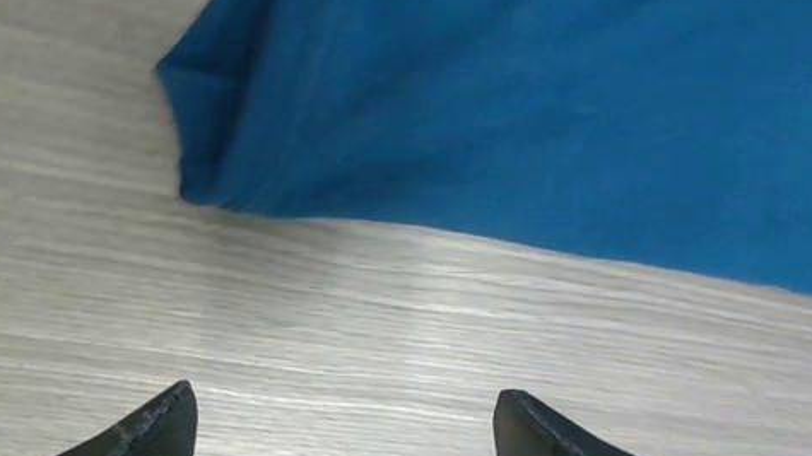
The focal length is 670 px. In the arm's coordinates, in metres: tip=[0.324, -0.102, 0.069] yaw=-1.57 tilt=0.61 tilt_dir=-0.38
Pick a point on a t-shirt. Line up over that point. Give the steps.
T-shirt: at (553, 79)
Spot straight below the gripper: (304, 324)
Error right in the image ≈ 0.071 m
Error up in the image ≈ 0.071 m
Image right, in the arm's axes = (cos(yaw), sin(yaw)) = (cos(-1.57), sin(-1.57)) = (0.001, -1.000)
Image up, in the arm's axes = (-sin(yaw), cos(yaw)) = (1.000, 0.001)
Move = error right × image right + error up × image up = 0.071 × (0.001, -1.000) + 0.071 × (1.000, 0.001) = (0.071, -0.071) m
New position = tip + move = (0.324, -0.102) + (0.071, -0.071) = (0.395, -0.173) m
Length of the move = √(0.071² + (-0.071)²) = 0.100 m
Lined up already (within 0.02 m)? 0.100 ≥ 0.02, so no
